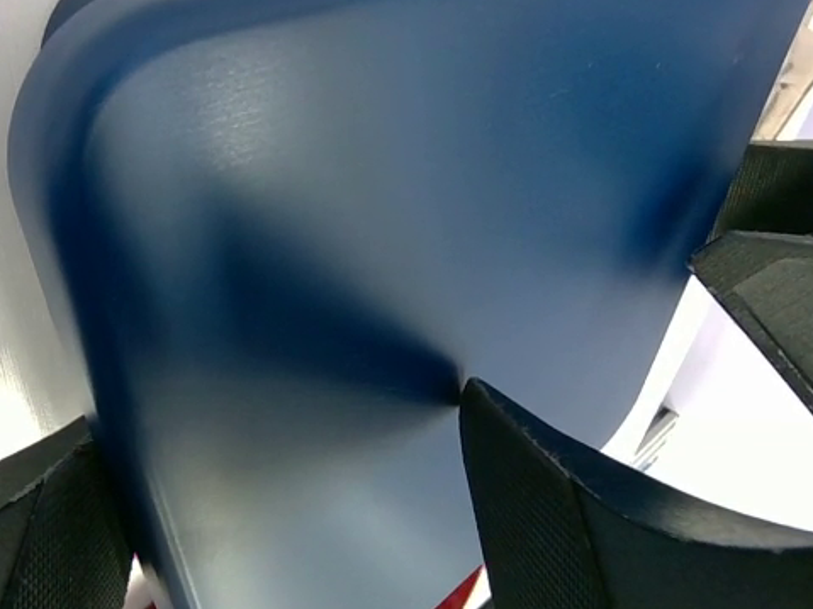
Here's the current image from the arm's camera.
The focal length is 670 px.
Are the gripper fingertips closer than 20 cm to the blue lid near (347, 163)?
Yep.
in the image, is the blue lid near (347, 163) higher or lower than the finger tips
Higher.
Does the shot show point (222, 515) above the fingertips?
Nope.
